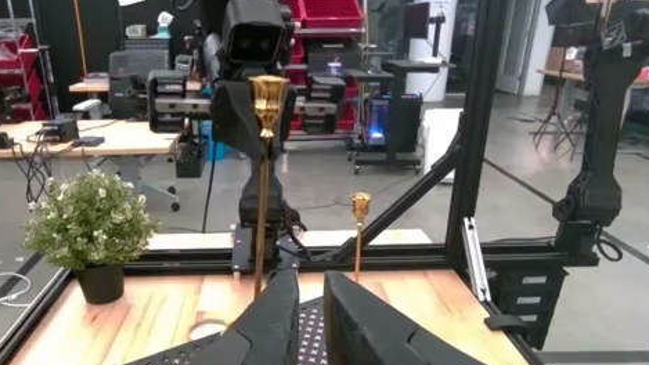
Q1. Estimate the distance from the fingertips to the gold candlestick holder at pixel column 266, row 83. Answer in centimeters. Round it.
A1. 26 cm

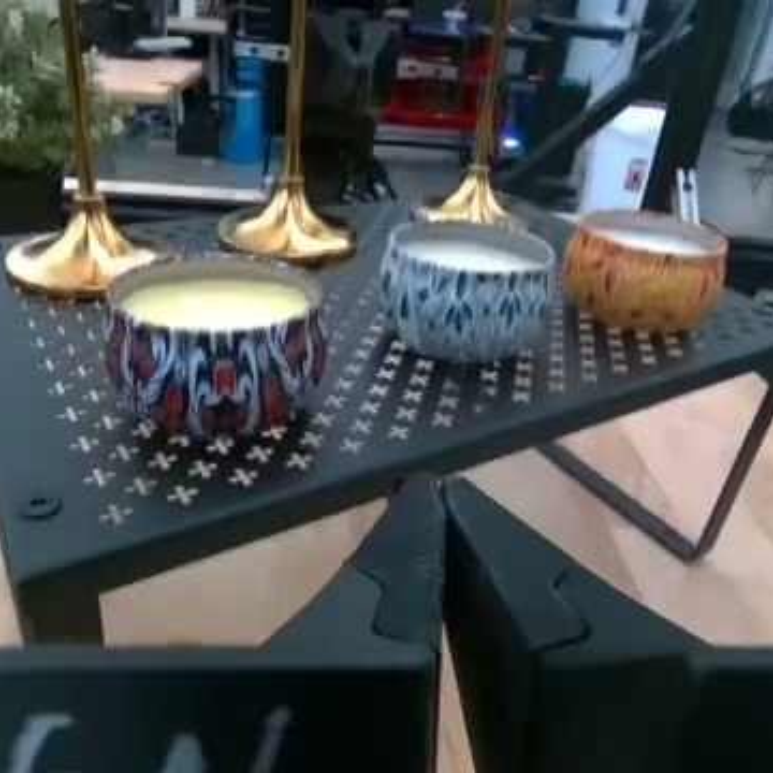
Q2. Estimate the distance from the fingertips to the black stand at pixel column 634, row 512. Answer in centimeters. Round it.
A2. 32 cm

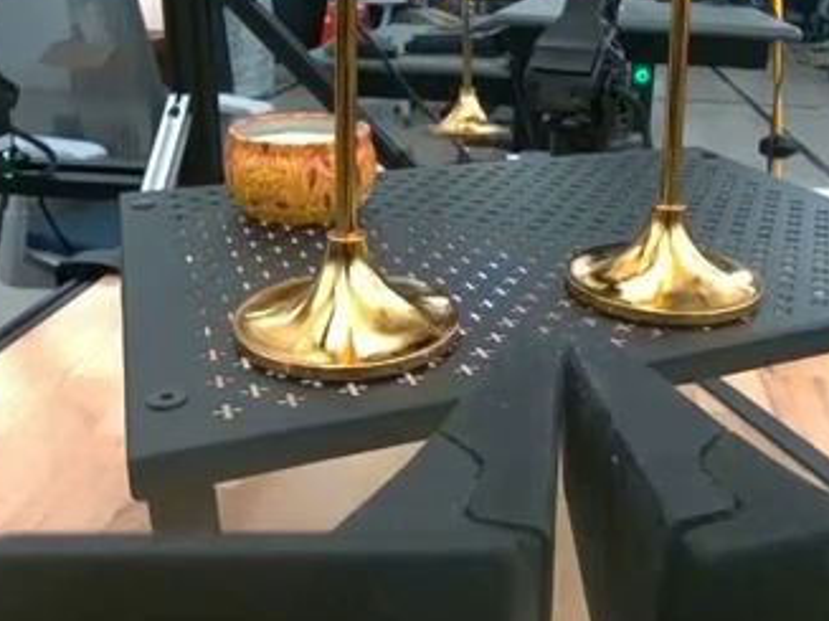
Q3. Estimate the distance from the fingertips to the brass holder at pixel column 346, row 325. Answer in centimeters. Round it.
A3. 13 cm

